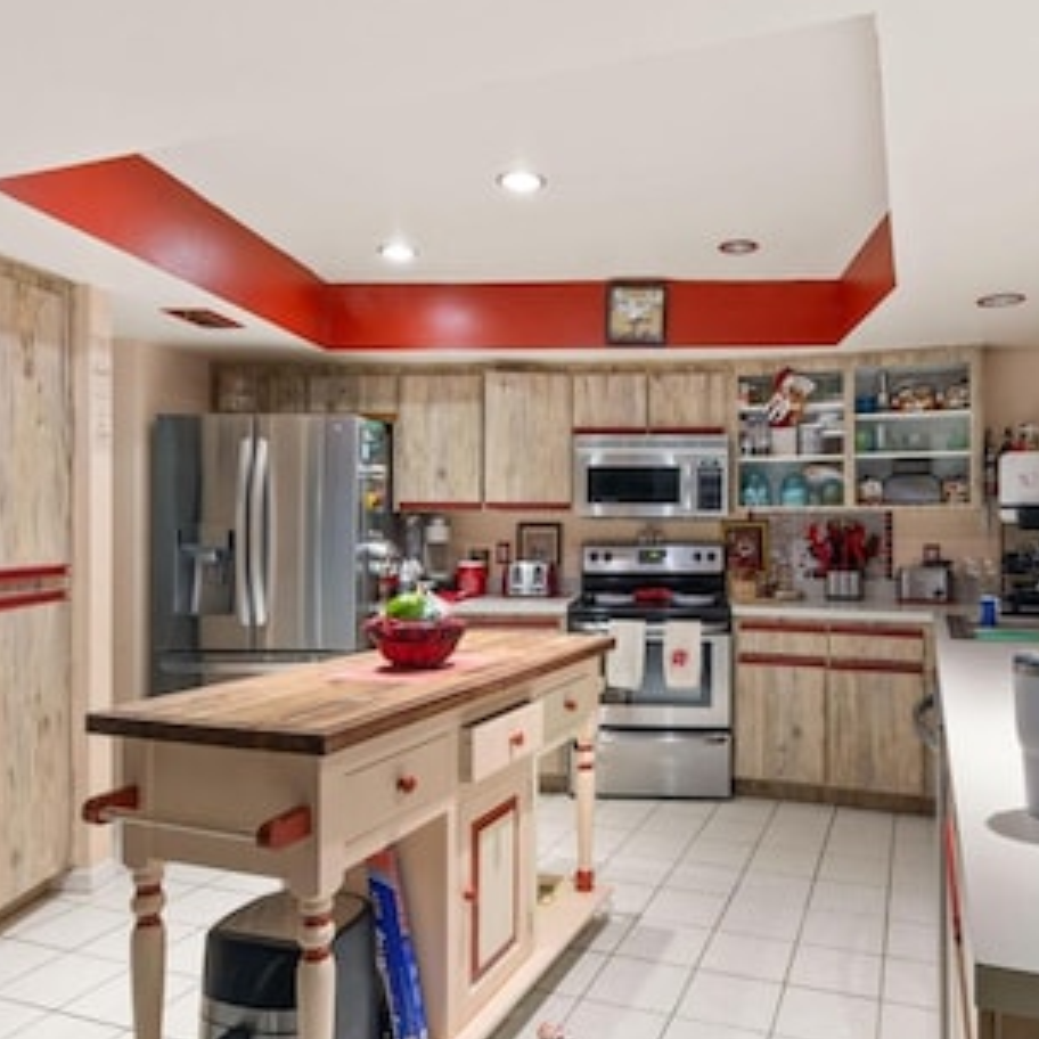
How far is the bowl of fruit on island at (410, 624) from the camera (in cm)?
214.5
